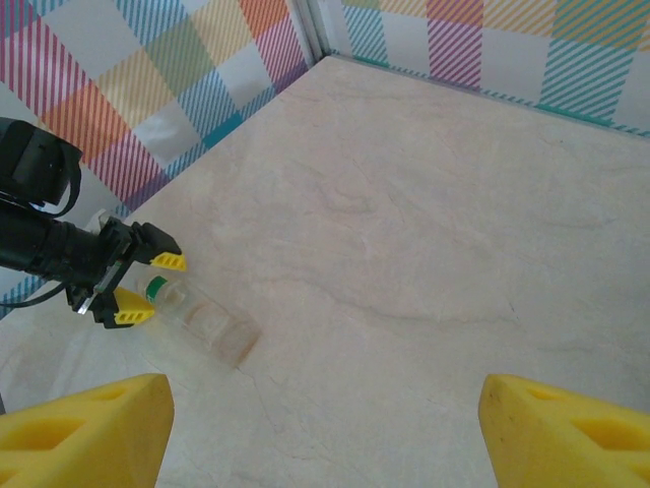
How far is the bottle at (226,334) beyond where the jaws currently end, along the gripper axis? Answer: 11.0 inches
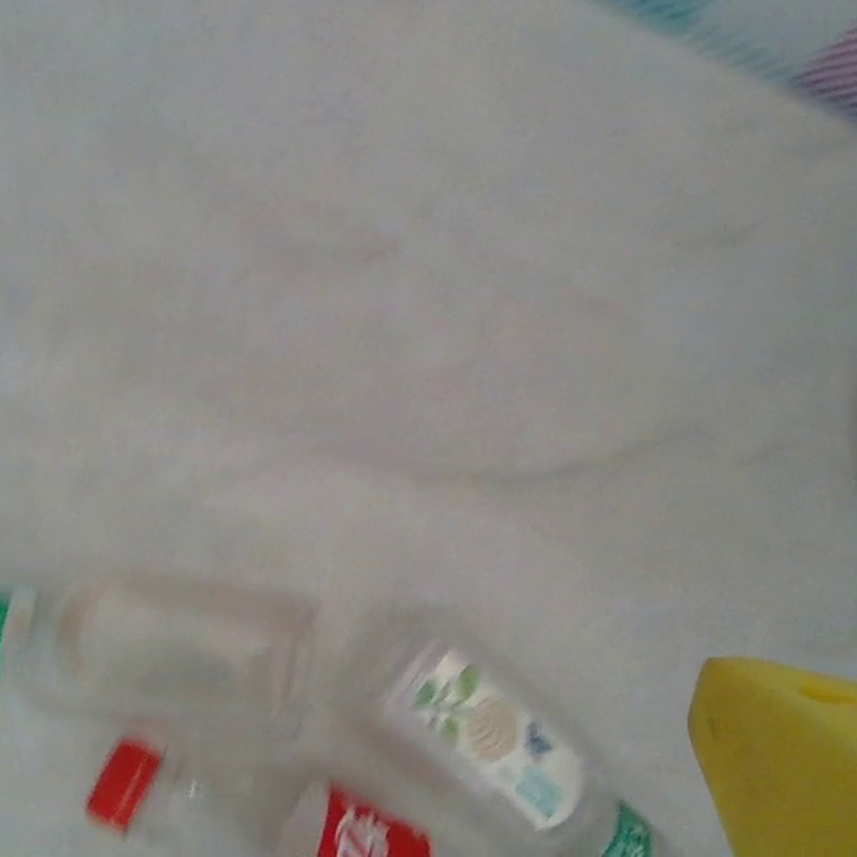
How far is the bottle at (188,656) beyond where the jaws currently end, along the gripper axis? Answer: 6.5 inches
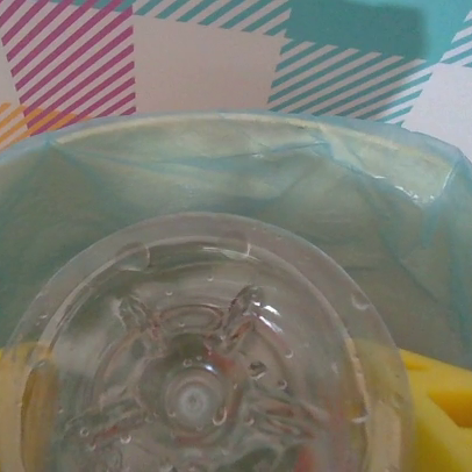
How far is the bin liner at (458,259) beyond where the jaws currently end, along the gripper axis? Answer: 2.3 inches
